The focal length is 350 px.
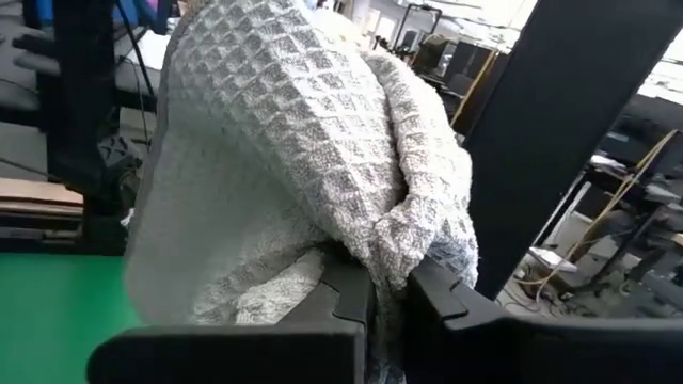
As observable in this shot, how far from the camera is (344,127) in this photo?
9.4 cm

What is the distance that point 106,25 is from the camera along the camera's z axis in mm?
348

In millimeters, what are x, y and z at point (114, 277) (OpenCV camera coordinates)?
(-322, 118, 476)

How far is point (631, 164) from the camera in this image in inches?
95.71

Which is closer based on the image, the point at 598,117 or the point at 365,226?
the point at 365,226

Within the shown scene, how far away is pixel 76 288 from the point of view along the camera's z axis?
0.442 m

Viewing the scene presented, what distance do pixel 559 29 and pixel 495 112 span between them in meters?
0.406

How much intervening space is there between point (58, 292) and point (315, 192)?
505mm

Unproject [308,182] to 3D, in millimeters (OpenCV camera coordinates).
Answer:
(-10, -3, 89)

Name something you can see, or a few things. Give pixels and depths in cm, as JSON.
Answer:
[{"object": "light grey towel", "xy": [411, 230], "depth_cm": 8.4}]

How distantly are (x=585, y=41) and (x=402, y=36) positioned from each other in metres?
3.141

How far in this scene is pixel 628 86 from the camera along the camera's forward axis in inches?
54.37

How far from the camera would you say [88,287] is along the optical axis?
449 millimetres

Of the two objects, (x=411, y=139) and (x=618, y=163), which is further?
(x=618, y=163)

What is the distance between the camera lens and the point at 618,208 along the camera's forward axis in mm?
2576

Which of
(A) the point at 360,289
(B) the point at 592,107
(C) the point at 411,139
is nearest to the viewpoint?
(A) the point at 360,289

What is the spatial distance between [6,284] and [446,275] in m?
0.558

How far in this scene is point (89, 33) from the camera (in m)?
0.349
